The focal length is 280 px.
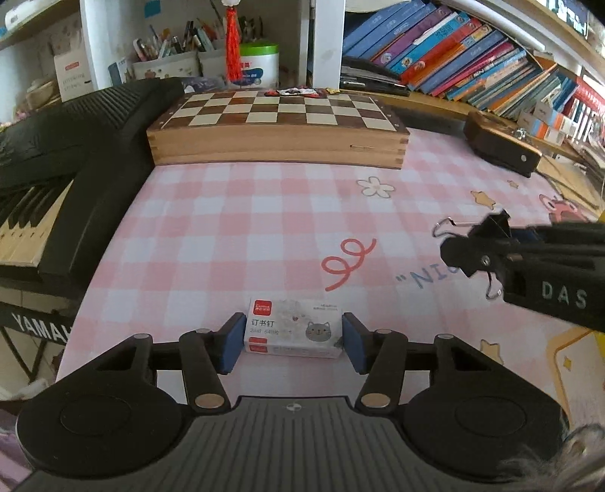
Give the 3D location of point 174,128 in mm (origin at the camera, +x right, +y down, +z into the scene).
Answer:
(-125, -131, 264)

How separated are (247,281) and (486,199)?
0.289 metres

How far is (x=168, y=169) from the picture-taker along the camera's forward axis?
28.8 centimetres

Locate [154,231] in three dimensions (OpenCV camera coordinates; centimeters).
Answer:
(-11.8, -1.7, 22.2)

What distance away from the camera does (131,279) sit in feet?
0.616

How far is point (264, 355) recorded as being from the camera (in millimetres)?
154

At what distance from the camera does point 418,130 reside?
394 mm

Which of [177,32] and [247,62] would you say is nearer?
[247,62]

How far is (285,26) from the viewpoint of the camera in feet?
1.508

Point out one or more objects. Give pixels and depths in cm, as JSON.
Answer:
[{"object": "folded wooden chessboard box", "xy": [276, 125], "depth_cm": 26.5}, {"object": "grey cat drawing", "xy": [319, 332], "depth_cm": 14.2}, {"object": "black electronic keyboard", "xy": [64, 151], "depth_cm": 26.5}]

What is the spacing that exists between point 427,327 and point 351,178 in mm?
171

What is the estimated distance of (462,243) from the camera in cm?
13.8

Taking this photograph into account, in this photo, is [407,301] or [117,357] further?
[407,301]

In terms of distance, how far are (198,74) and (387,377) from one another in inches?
24.09

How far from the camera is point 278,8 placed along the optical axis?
1.439 feet

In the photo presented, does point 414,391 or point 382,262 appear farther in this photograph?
point 382,262

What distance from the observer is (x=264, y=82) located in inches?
16.23

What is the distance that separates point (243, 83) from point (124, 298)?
38.5 cm
